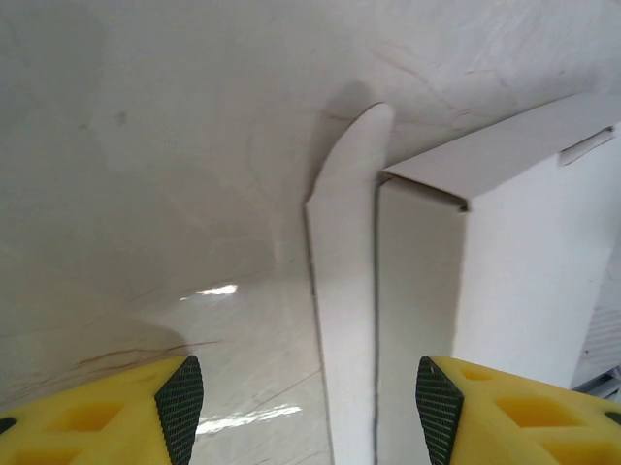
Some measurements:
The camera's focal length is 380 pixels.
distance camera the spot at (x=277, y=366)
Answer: 0.114 m
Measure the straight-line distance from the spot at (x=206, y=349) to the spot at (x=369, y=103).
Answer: 0.077 m
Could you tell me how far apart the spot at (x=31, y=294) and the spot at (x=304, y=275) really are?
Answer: 0.063 m
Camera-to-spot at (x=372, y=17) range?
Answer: 0.092 m
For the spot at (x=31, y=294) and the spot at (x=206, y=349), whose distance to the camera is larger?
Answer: the spot at (x=206, y=349)
